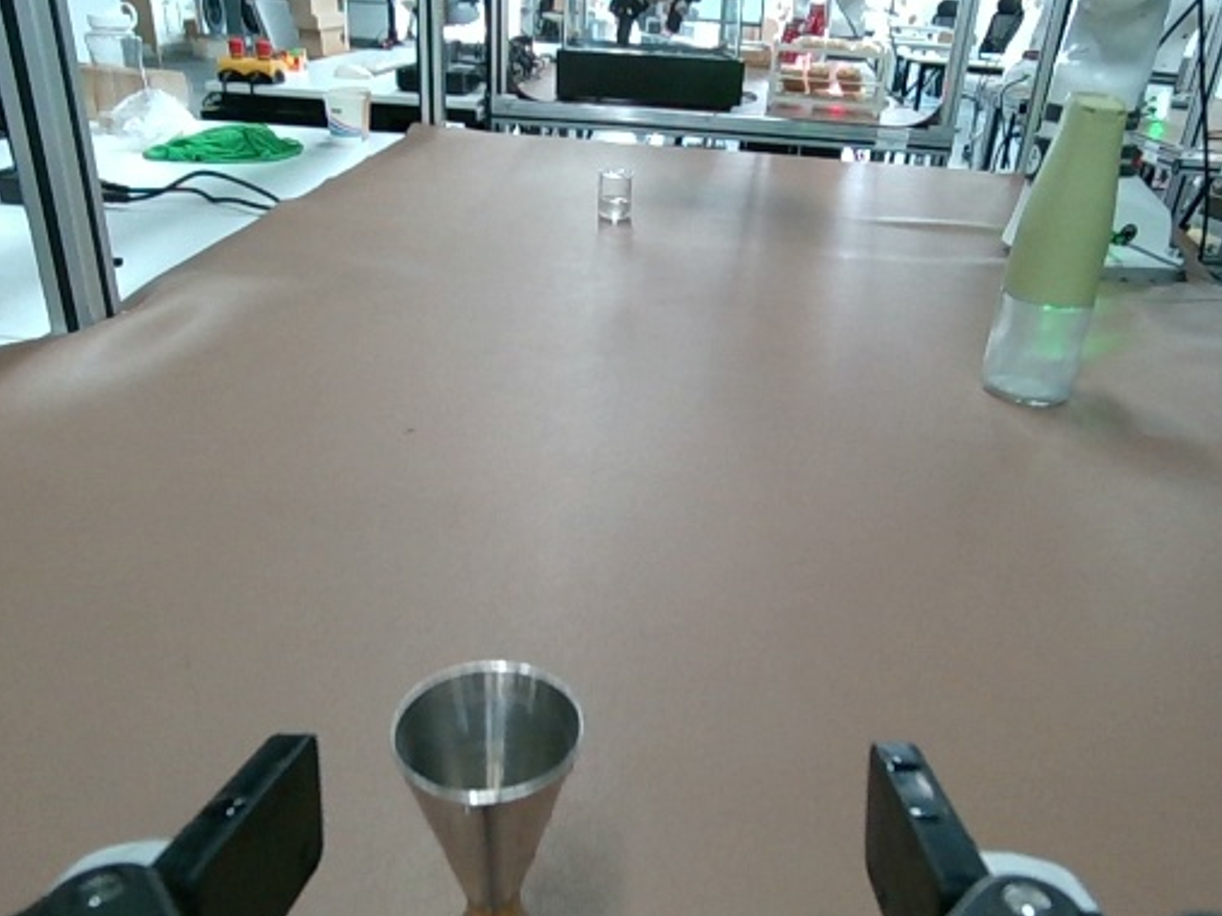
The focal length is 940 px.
A robot must reject the incorrect claim about distance to the camera. Which does it reject: the tall olive-green bottle at (1066, 218) is nearer or the metal jigger at (488, 731) is nearer? -> the tall olive-green bottle is nearer
A sideways reach starts at the tall olive-green bottle at (1066, 218) and ends at the metal jigger at (488, 731). Which image direction is that, left or right? -> left
To drag the tall olive-green bottle at (1066, 218) away from the metal jigger at (488, 731), should I pull it leftward in the picture? -> no
